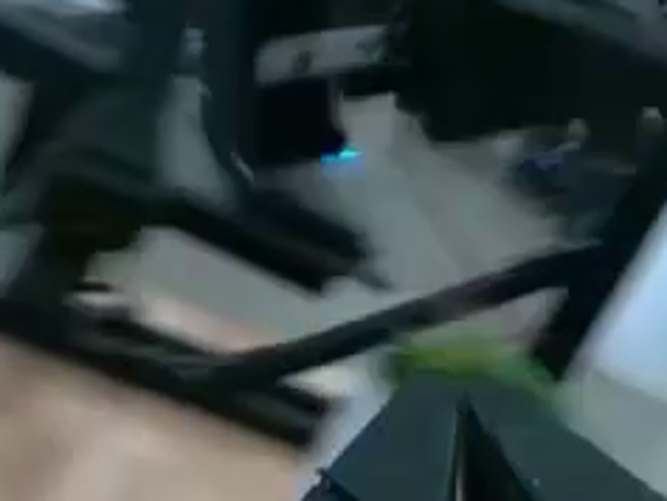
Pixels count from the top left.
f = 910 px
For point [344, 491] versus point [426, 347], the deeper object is point [426, 347].
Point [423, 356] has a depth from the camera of 601 millimeters.
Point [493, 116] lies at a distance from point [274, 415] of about 513 millimeters.
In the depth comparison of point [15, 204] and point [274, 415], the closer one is point [15, 204].
